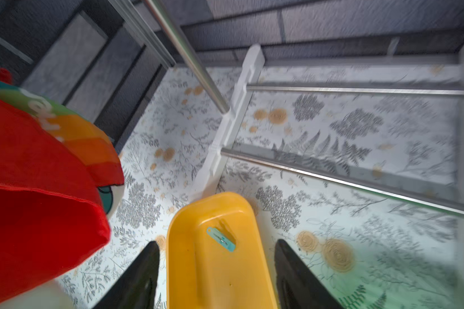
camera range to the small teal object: 0.357m
